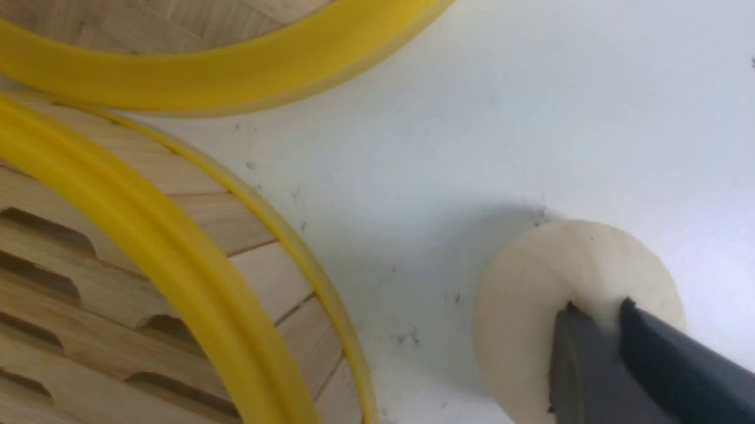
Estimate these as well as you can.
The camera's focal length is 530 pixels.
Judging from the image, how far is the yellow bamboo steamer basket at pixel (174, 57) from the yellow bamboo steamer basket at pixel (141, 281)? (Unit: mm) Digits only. 58
